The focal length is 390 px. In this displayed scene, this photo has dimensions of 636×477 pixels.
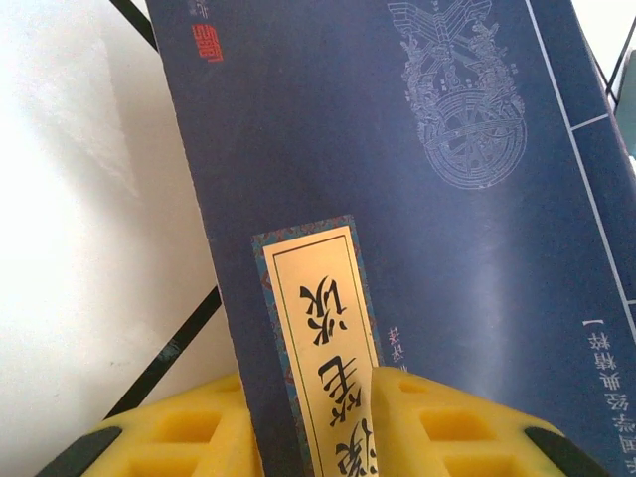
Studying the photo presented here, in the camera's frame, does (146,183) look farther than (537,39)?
No

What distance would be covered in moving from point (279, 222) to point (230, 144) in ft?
0.057

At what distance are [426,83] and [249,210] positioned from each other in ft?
0.230

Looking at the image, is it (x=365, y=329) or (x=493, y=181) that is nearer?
(x=365, y=329)

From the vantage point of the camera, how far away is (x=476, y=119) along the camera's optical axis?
0.380ft

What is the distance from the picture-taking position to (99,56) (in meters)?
0.080

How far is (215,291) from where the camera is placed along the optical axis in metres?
0.088

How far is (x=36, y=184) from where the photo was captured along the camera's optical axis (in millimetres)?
72

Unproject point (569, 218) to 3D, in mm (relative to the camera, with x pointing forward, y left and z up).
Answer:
(116, -75, 7)

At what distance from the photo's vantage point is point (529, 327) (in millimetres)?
117

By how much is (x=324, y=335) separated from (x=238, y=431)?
0.025 metres

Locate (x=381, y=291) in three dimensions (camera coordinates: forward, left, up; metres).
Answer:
(0.097, -0.016, -0.012)

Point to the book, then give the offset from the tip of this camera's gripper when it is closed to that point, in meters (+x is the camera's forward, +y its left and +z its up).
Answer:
(397, 199), offset (0.010, -0.020, 0.045)

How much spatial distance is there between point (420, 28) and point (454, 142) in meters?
0.034

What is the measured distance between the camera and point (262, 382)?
69 mm

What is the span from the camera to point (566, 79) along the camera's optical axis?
114 millimetres

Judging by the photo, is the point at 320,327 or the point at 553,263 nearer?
the point at 320,327

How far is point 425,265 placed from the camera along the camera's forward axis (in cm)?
10.7
